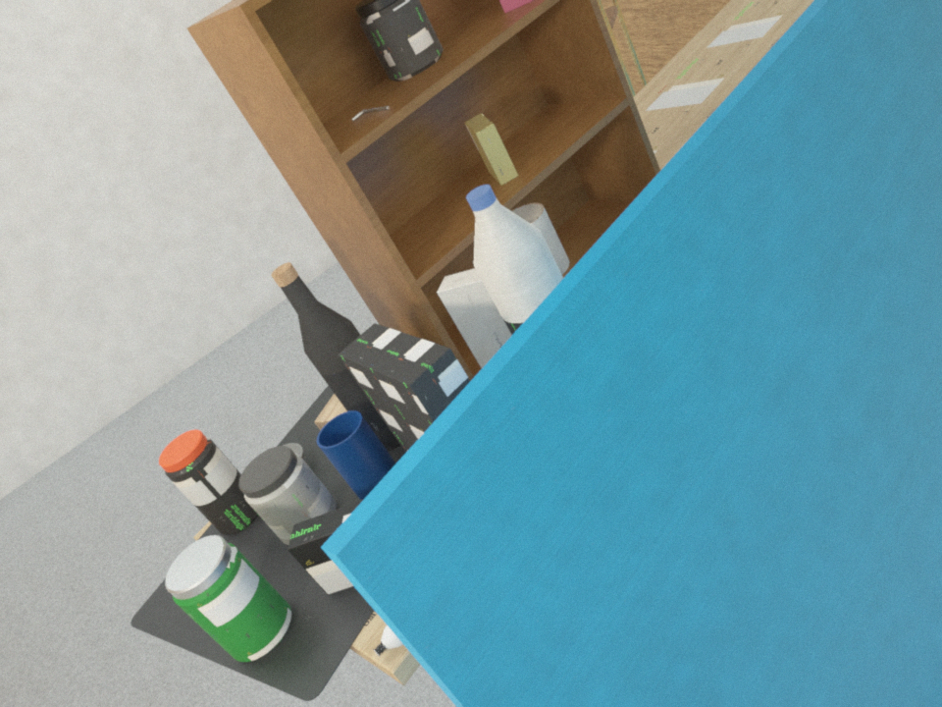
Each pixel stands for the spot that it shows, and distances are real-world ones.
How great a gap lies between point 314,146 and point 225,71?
0.536ft

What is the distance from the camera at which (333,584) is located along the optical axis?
3.196 ft

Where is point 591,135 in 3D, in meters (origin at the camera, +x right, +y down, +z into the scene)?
(0.178, -0.323, 1.204)

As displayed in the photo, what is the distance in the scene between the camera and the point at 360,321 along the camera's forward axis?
380.6 centimetres

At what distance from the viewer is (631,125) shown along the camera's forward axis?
4.150 feet

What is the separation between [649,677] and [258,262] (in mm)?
3857

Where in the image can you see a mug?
(355, 452)

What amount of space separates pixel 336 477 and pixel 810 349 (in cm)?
66.0

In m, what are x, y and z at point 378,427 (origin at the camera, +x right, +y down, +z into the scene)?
(-0.130, 0.104, 1.139)

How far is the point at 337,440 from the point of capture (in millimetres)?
1089

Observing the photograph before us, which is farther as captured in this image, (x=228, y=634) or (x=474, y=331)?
(x=474, y=331)

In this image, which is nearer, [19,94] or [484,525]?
[484,525]

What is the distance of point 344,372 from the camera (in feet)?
3.566

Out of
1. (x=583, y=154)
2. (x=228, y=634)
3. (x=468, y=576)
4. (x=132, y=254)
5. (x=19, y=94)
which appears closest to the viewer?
(x=468, y=576)

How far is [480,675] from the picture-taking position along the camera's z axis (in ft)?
2.131

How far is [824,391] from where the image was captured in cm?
100.2

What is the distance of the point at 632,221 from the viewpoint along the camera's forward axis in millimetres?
716

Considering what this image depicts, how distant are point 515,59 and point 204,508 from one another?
84.6cm
